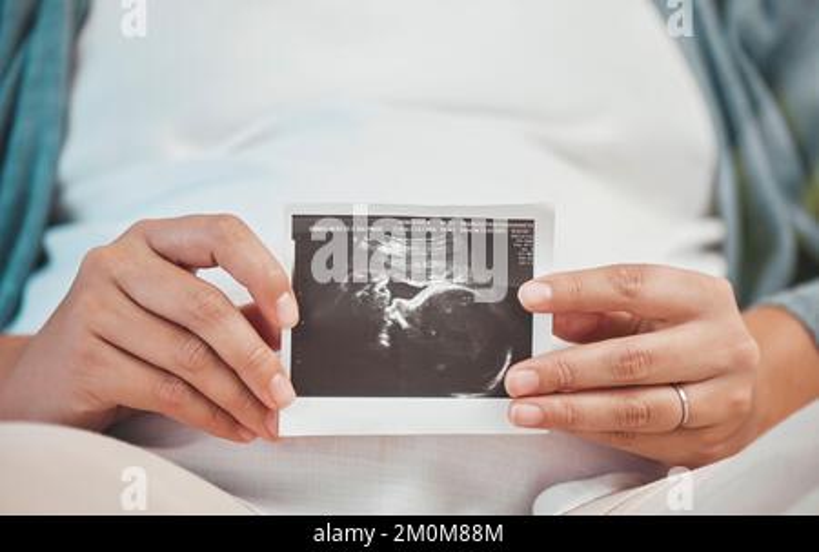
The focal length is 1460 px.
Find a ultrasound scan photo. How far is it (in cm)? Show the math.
Pixel: (408, 305)
Edges: (301, 312), (515, 297)
Size in the image = √((515 − 301)² + (312 − 297)²) = 215 px
Actual size ≈ 8.3 cm
Distance from the camera = focal length × actual size / size in the image = 1460 × 8.3 / 215 = 56.4 cm
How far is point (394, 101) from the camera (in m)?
0.587
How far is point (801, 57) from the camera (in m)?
0.632
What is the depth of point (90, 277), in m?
0.557
